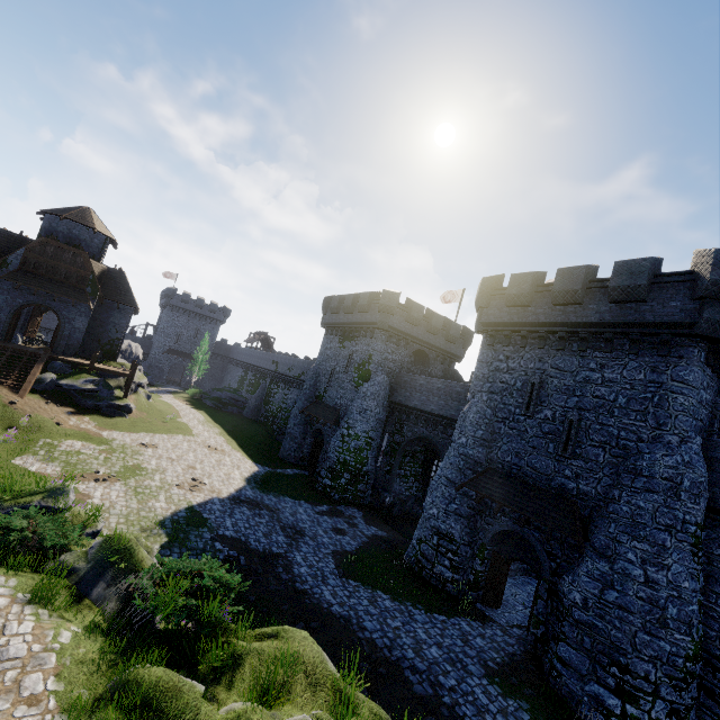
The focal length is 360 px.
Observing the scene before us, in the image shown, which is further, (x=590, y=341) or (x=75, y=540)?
(x=590, y=341)

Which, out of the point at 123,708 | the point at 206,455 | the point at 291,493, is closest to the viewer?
the point at 123,708

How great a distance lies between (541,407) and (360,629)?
12.5m

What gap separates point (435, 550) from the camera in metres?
18.9

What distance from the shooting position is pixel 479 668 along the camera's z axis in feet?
42.5

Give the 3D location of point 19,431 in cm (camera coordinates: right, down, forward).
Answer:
(-2021, 424, 2138)

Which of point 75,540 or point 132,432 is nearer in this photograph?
point 75,540

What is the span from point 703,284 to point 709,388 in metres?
4.42

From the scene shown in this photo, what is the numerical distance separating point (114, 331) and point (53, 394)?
10182 millimetres

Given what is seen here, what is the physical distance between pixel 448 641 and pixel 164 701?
11.8 m

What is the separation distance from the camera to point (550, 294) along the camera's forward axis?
60.3ft

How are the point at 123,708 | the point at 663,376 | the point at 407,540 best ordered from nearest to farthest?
the point at 123,708, the point at 663,376, the point at 407,540

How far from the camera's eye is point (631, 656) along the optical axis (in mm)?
11984

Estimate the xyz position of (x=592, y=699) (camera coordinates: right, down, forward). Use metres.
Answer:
(7.92, 11.56, 12.27)

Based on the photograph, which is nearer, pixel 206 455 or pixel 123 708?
pixel 123 708

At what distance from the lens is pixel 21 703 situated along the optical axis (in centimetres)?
551

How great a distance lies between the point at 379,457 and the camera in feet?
96.2

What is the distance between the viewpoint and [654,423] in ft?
45.9

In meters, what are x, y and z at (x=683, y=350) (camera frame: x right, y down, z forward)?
(12.49, -0.37, 13.91)

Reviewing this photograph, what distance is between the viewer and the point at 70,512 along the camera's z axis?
11.3 metres

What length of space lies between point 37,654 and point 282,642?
14.5 ft

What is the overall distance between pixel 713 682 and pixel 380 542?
14.3 metres

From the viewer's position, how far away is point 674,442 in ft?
44.0
